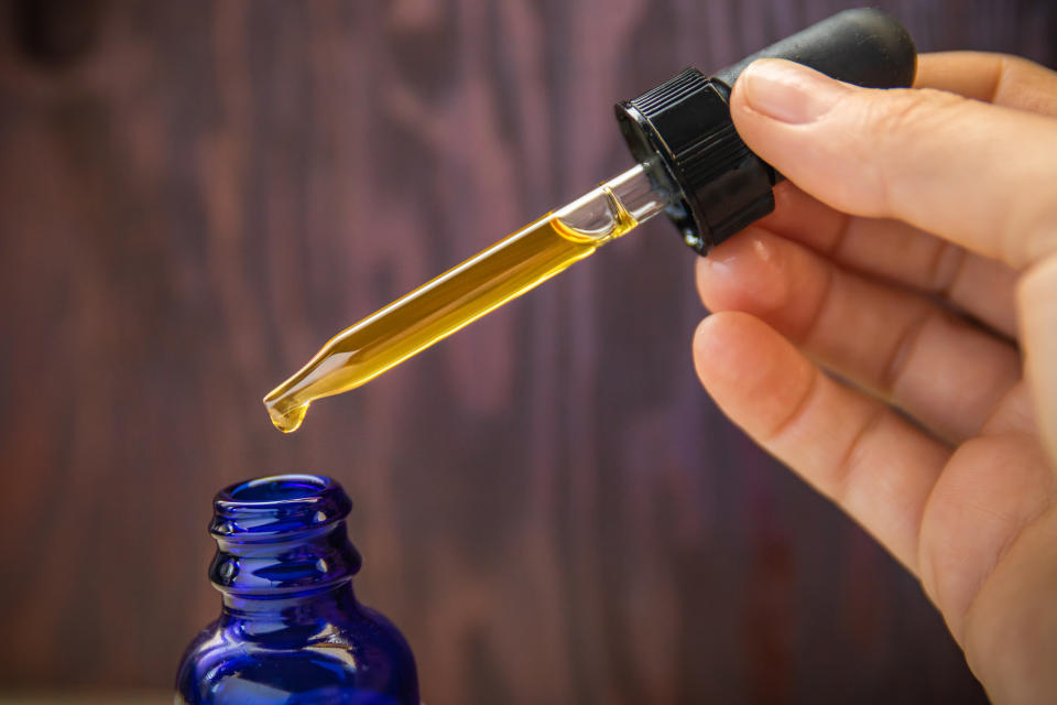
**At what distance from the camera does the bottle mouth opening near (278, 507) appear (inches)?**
5.3 inches

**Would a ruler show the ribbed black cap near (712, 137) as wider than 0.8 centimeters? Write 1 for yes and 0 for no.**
1

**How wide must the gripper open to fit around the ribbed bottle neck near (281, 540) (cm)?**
1.7 centimeters

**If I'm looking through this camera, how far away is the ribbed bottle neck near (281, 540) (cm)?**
13.6 centimeters

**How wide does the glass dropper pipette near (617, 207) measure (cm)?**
2.3 centimeters

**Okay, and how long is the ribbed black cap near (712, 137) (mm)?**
40 millimeters

